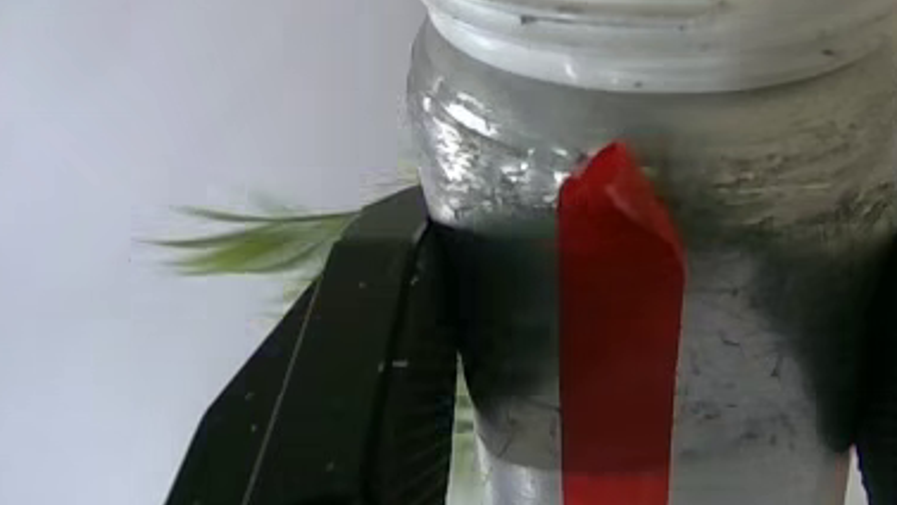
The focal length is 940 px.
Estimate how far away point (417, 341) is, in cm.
7.2
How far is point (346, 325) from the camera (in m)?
0.070
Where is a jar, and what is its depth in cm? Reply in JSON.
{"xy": [662, 132], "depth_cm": 6.8}
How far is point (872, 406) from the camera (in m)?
0.089
